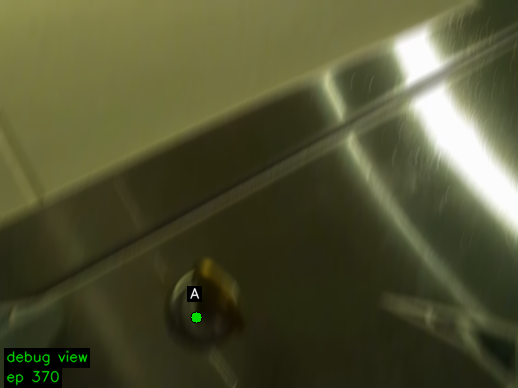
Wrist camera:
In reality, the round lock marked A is 2.3 cm wide.
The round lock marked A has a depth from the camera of 13.9 cm.
